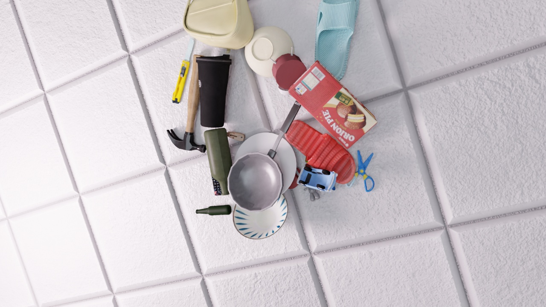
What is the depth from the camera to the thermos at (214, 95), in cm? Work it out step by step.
Opposite edges: (213, 56), (218, 127)
Physical span across the line of sight ≈ 21.9 cm
Span in pixels = √((218 - 213)² + (127 - 56)²) = 71 px
Focal length ≈ 390 px
Distance = focal length · physical span / span in pixels = 390 · 21.9 / 71 = 120.3 cm
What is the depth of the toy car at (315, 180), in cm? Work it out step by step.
Opposite edges: (299, 175), (335, 183)
Physical span across the line of sight ≈ 10.4 cm
Span in pixels = √((335 - 299)² + (183 - 175)²) = 37 px
Distance = focal length · physical span / span in pixels = 390 · 10.4 / 37 = 109.6 cm
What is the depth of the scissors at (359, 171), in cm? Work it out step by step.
Opposite edges: (370, 153), (370, 191)
Physical span across the line of sight ≈ 10.9 cm
Span in pixels = 191 - 153 = 38 px
Distance = focal length · physical span / span in pixels = 390 · 10.9 / 38 = 111.9 cm
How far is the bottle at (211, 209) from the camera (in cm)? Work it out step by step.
Opposite edges: (195, 211), (231, 209)
Physical span across the line of sight ≈ 12.0 cm
Span in pixels = √((231 - 195)² + (211 - 209)²) = 36 px
Distance = focal length · physical span / span in pixels = 390 · 12.0 / 36 = 130.0 cm
